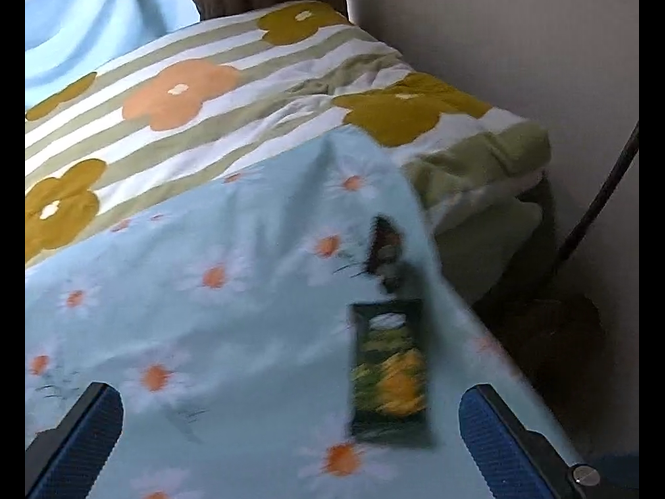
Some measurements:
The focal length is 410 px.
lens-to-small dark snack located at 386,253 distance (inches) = 11
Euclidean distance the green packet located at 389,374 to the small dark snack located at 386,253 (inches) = 3
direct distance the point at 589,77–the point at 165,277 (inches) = 24
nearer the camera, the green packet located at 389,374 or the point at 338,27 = green packet located at 389,374
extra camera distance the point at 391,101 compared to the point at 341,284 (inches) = 11
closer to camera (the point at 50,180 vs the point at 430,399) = point at 430,399
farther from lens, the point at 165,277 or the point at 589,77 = point at 589,77
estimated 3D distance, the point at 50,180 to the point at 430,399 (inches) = 30
